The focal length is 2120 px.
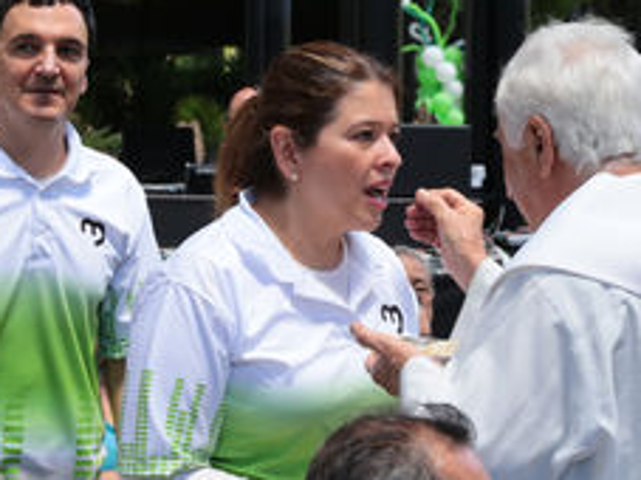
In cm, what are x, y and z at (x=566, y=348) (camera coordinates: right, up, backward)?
(35, -15, -302)

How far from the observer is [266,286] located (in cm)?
337

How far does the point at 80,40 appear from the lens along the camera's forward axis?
13.2 feet

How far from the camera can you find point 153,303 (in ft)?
10.9

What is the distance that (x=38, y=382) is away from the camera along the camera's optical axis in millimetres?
3902

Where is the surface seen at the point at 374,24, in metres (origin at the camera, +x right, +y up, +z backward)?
(0.28, 1.11, -10.88)

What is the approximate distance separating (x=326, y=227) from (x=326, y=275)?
0.26ft

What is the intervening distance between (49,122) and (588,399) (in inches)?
53.7

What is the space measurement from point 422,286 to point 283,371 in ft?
7.27

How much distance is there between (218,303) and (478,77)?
8736 mm

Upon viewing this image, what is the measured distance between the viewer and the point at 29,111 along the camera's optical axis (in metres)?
3.93

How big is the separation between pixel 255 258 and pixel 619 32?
68 centimetres

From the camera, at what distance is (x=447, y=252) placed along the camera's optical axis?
353cm

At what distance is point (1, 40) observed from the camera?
397 cm

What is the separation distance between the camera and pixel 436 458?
255 cm

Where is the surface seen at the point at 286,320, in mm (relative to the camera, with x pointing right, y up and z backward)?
(-54, -127, -3367)

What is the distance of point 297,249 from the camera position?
11.4ft
